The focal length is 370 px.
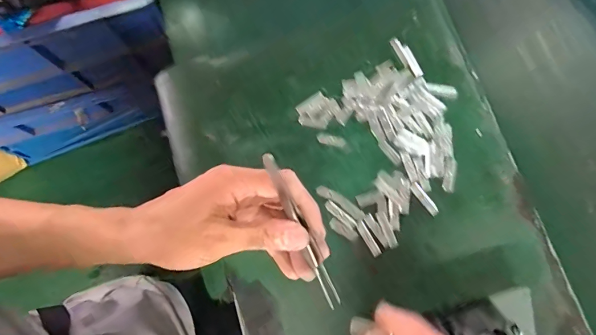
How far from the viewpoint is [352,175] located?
345mm

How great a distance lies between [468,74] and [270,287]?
0.282 meters

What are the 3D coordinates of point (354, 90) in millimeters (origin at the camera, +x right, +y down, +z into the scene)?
(55, -75, 363)

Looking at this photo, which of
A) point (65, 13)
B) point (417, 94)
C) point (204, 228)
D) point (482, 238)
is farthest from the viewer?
point (65, 13)

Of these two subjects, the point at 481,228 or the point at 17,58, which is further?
the point at 17,58

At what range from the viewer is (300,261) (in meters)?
0.267

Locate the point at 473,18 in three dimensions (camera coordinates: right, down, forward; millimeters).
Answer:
(220, -186, 462)

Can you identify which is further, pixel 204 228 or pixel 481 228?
pixel 481 228

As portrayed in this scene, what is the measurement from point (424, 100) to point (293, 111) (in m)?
0.128

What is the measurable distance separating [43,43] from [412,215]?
1.940 feet

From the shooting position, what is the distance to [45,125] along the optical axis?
2.831ft

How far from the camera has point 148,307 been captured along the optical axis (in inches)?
16.24

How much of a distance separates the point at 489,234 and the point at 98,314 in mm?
398

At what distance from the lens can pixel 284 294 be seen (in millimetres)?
323

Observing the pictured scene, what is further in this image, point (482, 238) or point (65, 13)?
point (65, 13)

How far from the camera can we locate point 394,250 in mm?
329

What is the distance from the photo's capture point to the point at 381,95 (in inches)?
14.14

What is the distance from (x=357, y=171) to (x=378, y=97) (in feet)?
0.252

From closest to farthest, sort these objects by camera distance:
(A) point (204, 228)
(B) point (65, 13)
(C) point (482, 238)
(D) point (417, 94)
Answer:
1. (A) point (204, 228)
2. (C) point (482, 238)
3. (D) point (417, 94)
4. (B) point (65, 13)

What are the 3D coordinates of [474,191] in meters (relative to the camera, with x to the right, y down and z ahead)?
(0.163, 0.022, 0.340)

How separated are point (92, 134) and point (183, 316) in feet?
2.756

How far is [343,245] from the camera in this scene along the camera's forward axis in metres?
0.332

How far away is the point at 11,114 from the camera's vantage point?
77.1 centimetres
